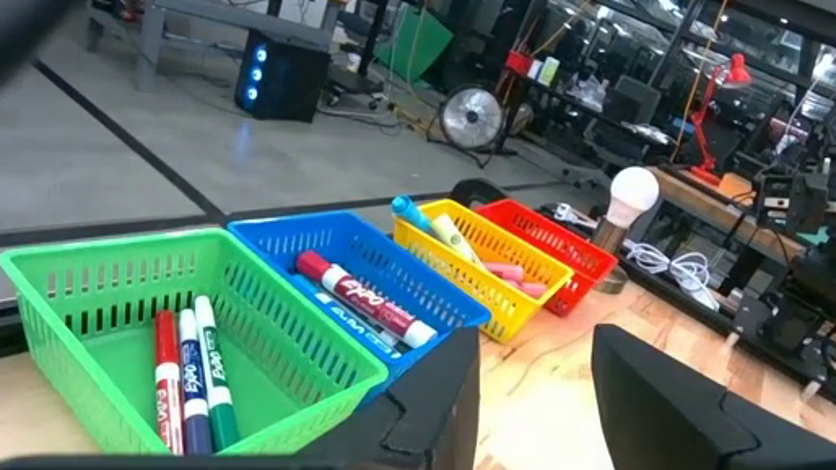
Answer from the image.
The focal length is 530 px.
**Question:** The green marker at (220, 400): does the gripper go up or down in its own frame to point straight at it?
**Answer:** down

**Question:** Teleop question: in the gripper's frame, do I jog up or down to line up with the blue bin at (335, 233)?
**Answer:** down

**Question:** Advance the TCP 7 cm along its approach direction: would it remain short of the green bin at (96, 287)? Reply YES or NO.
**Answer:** YES

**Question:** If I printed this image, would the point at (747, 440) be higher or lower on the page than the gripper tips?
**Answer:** lower

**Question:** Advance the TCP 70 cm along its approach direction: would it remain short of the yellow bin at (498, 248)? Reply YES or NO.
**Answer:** NO

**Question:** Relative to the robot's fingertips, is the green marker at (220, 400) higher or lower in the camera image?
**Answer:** lower

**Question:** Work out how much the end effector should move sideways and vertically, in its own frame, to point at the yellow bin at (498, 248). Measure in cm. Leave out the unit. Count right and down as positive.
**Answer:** (-0.6, 11.6)

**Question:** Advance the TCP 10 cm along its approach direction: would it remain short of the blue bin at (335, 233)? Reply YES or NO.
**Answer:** YES

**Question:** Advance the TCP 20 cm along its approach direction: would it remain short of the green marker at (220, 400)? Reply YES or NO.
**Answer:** NO

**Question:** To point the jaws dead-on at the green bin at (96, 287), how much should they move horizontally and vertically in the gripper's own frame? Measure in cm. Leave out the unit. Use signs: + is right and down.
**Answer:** (-21.9, 5.1)

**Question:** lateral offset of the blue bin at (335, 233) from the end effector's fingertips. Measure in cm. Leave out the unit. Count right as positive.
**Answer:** -13.4

